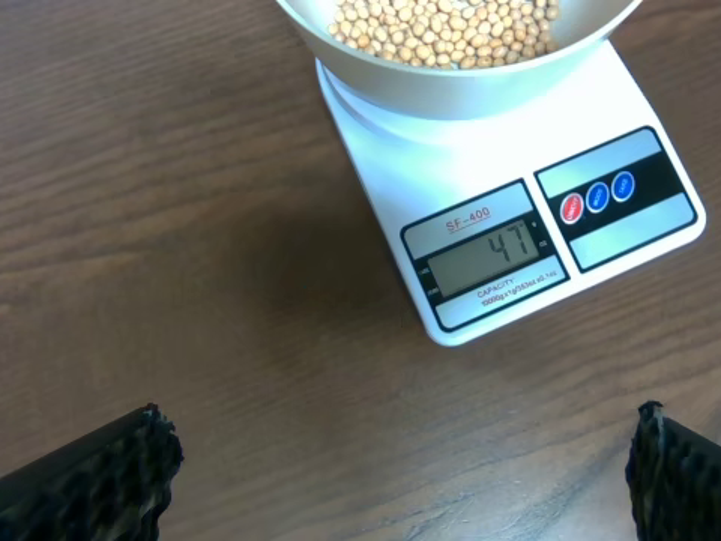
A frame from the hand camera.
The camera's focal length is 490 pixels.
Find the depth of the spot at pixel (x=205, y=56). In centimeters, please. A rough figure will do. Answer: Approx. 30 cm.
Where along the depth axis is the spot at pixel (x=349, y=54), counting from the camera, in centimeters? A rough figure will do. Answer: Approx. 17 cm.
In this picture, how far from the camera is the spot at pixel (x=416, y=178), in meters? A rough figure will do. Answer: Approx. 0.24 m.
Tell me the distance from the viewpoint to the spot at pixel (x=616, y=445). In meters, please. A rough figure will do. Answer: Approx. 0.22 m.
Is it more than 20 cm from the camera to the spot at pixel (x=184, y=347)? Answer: Yes.
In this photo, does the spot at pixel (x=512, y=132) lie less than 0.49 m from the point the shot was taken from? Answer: Yes.
